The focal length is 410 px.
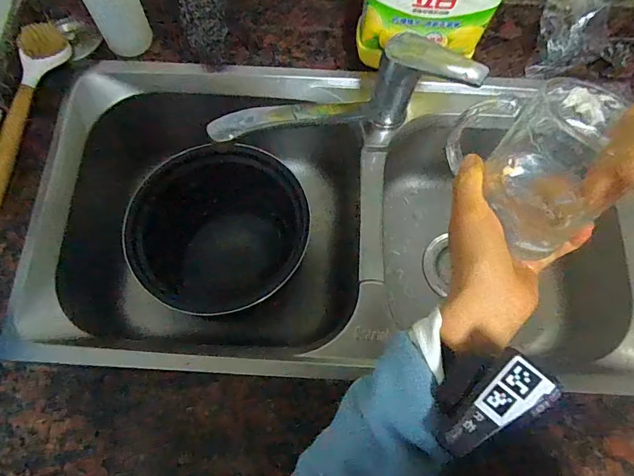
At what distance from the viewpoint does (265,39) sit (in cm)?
57.4

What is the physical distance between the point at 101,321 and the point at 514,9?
0.671 m

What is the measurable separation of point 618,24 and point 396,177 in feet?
1.140

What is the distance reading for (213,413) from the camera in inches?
16.13

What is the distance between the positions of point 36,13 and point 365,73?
42.9 cm

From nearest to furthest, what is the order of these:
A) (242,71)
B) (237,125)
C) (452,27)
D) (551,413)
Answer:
(237,125) → (551,413) → (452,27) → (242,71)

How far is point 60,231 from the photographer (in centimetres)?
47.5

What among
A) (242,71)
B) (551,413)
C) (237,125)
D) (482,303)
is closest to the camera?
(482,303)

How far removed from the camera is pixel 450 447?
0.227 m

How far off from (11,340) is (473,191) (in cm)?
48.3

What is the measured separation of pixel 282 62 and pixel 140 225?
29.2 centimetres

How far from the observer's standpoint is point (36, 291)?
1.450 ft

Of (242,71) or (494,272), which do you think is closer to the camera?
(494,272)

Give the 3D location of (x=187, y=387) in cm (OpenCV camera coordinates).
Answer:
(-13.7, 15.8, 41.1)

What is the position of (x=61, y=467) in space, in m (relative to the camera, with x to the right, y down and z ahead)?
(-0.260, 0.233, 0.385)

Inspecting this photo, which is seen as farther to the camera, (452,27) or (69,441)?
(452,27)

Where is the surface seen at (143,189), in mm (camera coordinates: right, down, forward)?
(-233, -64, 533)

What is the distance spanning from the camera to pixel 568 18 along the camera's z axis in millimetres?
536

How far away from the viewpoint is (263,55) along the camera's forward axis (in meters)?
0.567

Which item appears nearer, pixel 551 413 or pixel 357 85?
pixel 551 413

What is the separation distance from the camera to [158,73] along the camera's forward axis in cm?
56.7

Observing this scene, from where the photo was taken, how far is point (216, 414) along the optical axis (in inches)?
16.13

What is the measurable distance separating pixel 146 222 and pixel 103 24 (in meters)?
0.255
